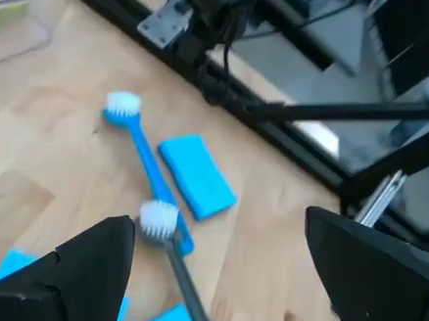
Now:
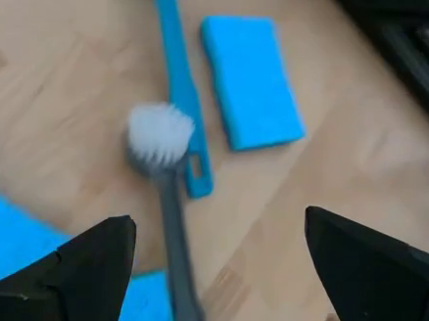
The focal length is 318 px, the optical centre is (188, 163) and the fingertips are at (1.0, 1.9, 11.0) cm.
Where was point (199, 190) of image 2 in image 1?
[186, 249]
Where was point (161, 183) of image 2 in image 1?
[168, 248]
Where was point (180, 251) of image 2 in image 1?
[190, 286]
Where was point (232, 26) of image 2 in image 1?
[178, 144]
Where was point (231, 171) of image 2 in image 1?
[200, 234]
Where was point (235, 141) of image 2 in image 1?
[198, 213]
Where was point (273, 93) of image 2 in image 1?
[212, 179]
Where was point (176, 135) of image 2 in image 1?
[169, 216]
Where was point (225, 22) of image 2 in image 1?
[173, 142]
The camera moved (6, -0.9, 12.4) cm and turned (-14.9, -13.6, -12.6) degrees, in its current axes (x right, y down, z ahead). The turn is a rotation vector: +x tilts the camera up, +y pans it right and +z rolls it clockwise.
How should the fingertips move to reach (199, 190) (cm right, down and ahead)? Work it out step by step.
Same point in image 1: (186, 249)
Lens distortion: small
Without the rotation = (186, 249) rotated by (14.9, 13.6, 12.6) degrees = (252, 171)
Parallax in x = 252 - 199 = 53 px
Pixels from centre = 252 - 188 = 64 px
Depth = (focal length · move right - pixels from centre · move ahead) / parallax = (318 · 6 - 64 · 12.4) / 53 = (1908 - 793.6) / 53 = 1114.4 / 53 = 21.0 cm
Right of the camera = (x - centre x) · depth / focal length = (199 - 188) · 21.0 / 318 = 0.7 cm
Down from the camera = (y - centre y) · depth / focal length = (190 - 163) · 21.0 / 318 = 1.8 cm
From the fingertips = (right, down, depth) - fingertips = (0.7, 1.8, 21.0) - (1.0, 1.9, 11.0) = (-0.3, -0.1, 10.0) cm
Would closing now pinch that exact spot? no
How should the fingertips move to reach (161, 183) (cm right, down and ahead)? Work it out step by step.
Same point in image 1: (168, 248)
Lens distortion: small
Without the rotation = (168, 248) rotated by (14.9, 13.6, 12.6) degrees = (235, 166)
Parallax in x = 235 - 161 = 74 px
Pixels from centre = 235 - 188 = 47 px
Depth = (focal length · move right - pixels from centre · move ahead) / parallax = (318 · 6 - 47 · 12.4) / 74 = (1908 - 582.8) / 74 = 1325.2 / 74 = 17.9 cm
Right of the camera = (x - centre x) · depth / focal length = (161 - 188) · 17.9 / 318 = -1.5 cm
Down from the camera = (y - centre y) · depth / focal length = (183 - 163) · 17.9 / 318 = 1.1 cm
From the fingertips = (right, down, depth) - fingertips = (-1.5, 1.1, 17.9) - (1.0, 1.9, 11.0) = (-2.5, -0.8, 6.9) cm
Would closing now pinch that exact spot? no
